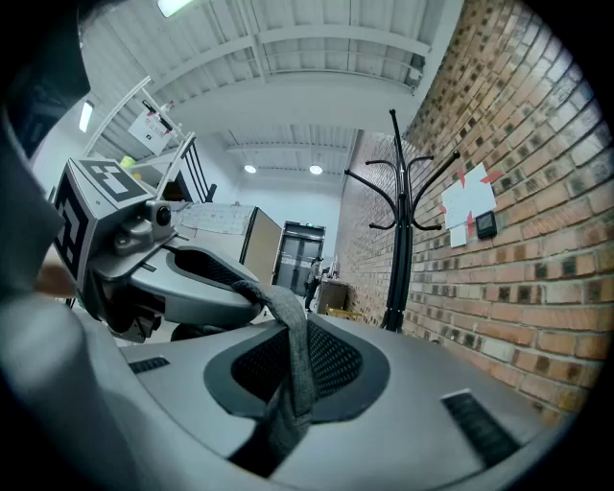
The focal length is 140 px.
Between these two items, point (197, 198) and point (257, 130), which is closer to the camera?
point (197, 198)

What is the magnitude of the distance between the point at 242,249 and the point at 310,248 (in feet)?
13.935

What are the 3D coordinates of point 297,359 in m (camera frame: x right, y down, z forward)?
(-0.006, 0.089, 0.095)

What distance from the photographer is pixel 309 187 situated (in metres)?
6.191

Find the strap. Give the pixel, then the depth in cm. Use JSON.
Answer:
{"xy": [294, 355], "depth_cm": 9.5}

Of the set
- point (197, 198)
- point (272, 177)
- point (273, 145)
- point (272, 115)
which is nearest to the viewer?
point (272, 115)

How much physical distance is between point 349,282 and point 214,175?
6159mm

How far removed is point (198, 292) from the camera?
0.081m

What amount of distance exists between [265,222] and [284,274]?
4090mm

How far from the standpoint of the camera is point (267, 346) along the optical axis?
72mm

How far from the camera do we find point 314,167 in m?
5.662

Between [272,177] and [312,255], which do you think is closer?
[312,255]

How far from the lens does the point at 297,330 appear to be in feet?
0.320

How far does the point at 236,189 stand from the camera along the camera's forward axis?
6.451 m

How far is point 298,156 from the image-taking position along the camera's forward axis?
549.2 centimetres

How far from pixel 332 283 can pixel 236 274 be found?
85.43 inches

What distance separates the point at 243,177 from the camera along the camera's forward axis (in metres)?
6.724

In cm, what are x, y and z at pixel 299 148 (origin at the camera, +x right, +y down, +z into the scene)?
(-24.1, -372.2, 498.9)
